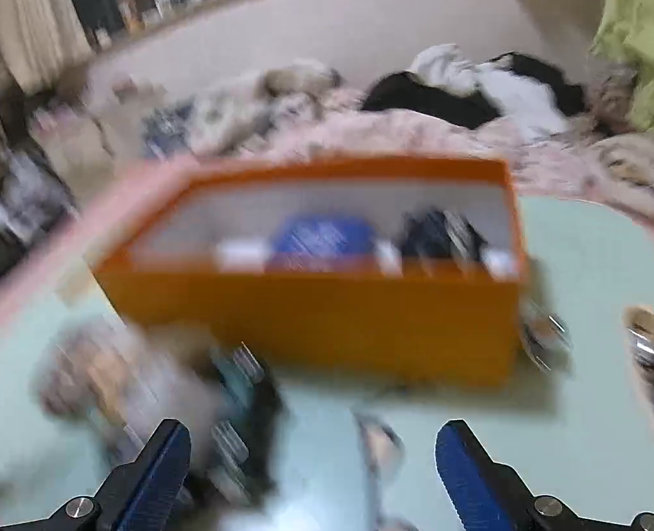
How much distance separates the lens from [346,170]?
26.0 centimetres

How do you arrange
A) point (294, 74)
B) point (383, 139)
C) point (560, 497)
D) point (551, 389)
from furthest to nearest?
1. point (294, 74)
2. point (383, 139)
3. point (551, 389)
4. point (560, 497)

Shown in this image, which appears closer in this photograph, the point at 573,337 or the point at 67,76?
the point at 573,337

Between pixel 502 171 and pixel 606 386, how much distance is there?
139 mm

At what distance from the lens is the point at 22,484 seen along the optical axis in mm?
152

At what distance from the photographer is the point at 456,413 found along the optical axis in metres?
0.158

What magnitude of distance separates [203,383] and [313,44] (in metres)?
1.351

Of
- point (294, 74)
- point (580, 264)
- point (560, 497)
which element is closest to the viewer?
point (560, 497)

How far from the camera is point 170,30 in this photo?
1315 millimetres

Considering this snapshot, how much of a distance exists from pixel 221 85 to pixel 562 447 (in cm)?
133.2

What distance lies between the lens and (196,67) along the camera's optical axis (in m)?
1.380

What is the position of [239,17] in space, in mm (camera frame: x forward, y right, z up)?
(1237, -304, 929)

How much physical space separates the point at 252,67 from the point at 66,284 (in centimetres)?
124.6

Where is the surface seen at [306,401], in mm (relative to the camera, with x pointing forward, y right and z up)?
(179, -9, -63)

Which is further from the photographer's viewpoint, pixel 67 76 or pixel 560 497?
pixel 67 76

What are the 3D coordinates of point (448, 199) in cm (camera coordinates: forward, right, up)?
(24.4, 7.7, 4.3)

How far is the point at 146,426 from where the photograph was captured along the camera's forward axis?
133 millimetres

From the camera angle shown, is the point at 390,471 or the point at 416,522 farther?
the point at 390,471

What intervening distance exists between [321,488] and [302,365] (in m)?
0.070

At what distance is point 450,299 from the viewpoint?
146 millimetres

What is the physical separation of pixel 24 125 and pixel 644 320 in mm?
2258

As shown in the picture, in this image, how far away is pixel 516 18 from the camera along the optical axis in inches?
38.69

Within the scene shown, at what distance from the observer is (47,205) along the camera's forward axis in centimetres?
136.4
